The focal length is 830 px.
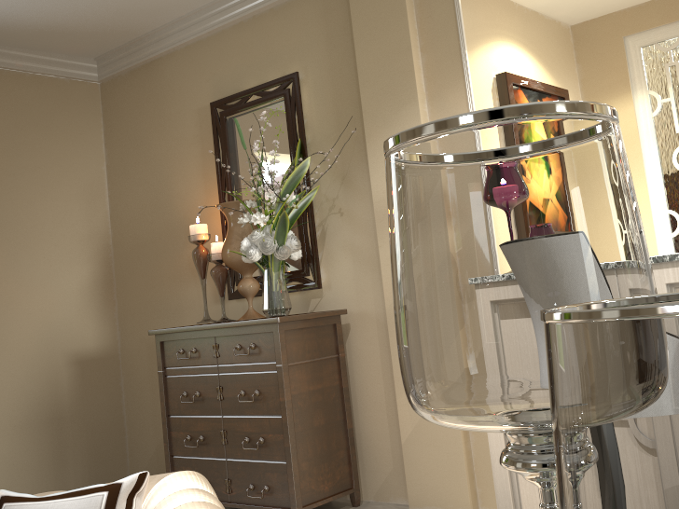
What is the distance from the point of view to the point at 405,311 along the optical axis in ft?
2.60

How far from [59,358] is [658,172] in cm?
314

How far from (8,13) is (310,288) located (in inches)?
76.9

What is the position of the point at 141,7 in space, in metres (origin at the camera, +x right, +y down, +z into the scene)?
(-0.98, -1.22, 3.99)

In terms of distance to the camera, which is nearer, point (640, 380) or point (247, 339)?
point (640, 380)

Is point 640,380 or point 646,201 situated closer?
point 640,380

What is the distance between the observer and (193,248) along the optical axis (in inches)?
167

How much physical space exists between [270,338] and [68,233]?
1758mm

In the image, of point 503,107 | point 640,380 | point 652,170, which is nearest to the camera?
point 640,380

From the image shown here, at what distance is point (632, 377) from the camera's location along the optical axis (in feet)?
1.69

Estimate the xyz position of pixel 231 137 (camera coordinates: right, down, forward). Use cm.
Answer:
(-53, -58, 405)

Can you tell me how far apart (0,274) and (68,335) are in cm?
50

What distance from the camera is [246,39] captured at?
3.97 metres

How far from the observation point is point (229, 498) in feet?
11.4

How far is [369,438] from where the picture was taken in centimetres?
355

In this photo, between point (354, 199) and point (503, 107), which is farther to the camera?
point (354, 199)

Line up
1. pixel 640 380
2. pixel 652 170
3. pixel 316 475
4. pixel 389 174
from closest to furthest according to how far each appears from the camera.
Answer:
pixel 640 380 < pixel 389 174 < pixel 316 475 < pixel 652 170

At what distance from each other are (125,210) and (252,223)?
124 cm

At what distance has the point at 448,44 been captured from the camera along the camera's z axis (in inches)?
128

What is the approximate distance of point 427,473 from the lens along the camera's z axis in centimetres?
330

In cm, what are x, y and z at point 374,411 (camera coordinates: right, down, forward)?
(15, 66, 353)

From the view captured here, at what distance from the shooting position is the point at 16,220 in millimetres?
4267

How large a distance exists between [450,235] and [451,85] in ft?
8.54
